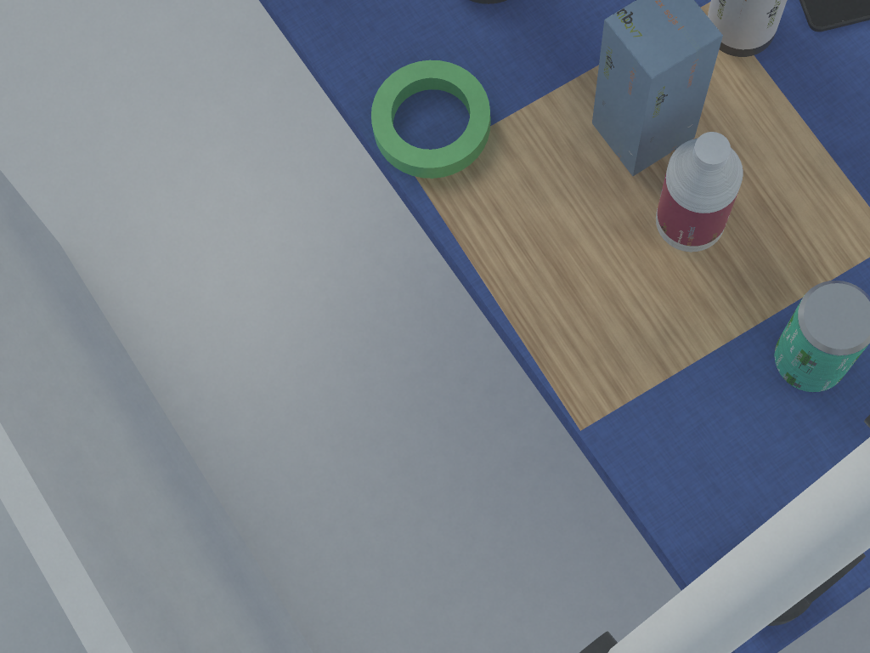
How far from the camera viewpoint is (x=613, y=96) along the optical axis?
1.30m

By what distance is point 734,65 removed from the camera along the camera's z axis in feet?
4.64

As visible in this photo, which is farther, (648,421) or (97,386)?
(97,386)

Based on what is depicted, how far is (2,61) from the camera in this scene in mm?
2422

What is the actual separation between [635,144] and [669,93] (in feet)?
0.28

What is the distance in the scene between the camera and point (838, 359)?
47.47 inches

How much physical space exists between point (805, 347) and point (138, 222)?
1367 millimetres

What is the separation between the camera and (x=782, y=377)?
51.48 inches

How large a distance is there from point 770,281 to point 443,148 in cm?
33.0

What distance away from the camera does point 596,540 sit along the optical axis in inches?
83.60

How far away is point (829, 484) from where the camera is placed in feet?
2.42

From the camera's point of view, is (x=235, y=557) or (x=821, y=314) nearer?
(x=821, y=314)

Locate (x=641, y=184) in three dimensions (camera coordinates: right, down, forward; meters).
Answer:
(0.197, -0.135, 1.379)

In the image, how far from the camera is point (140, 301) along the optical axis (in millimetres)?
2276

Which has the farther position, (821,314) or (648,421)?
(648,421)

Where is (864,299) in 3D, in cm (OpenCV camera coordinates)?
(35.8, -2.2, 120.5)

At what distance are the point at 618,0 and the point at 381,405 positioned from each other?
0.92 m
